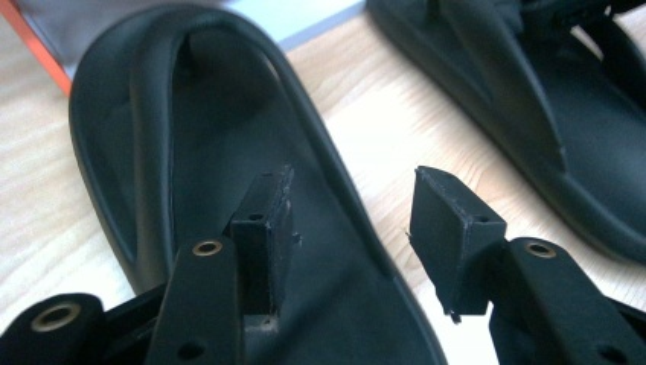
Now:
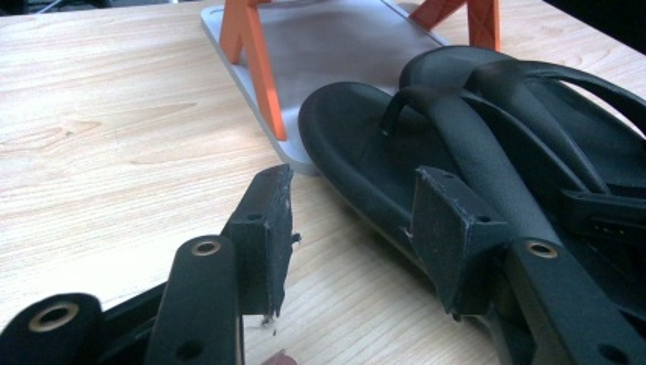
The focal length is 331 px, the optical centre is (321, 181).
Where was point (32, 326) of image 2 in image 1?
on the gripper
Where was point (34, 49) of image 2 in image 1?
out of view
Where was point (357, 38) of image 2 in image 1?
out of view
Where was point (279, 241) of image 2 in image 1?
on the gripper
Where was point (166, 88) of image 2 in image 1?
out of view
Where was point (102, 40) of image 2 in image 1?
out of view
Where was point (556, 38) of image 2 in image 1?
out of view
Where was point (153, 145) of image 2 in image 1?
out of view
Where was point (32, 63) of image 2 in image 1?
out of view
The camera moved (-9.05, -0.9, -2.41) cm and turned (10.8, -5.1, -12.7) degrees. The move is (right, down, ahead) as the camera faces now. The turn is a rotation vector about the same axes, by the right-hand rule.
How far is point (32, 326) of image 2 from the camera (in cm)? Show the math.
Same point in image 1: it moves with the camera, so can't triangulate
Estimated depth ≈ 5.2 cm
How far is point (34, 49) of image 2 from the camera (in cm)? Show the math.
Same point in image 1: out of view, so can't triangulate
Estimated depth ≈ 30.0 cm
